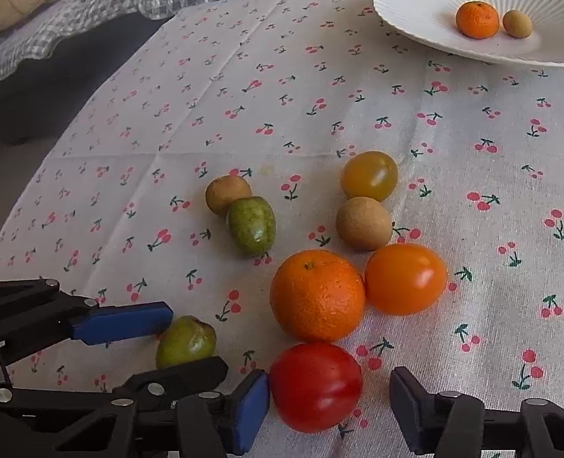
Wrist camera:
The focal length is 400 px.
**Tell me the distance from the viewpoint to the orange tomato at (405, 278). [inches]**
6.4 inches

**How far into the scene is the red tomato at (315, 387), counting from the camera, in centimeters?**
12.4 centimeters

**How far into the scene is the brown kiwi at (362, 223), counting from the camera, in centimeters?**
19.0 centimeters

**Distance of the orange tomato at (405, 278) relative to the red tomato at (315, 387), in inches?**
2.5 inches

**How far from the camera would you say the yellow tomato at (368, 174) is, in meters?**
0.204 meters

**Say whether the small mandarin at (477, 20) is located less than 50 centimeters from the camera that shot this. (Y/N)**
Y

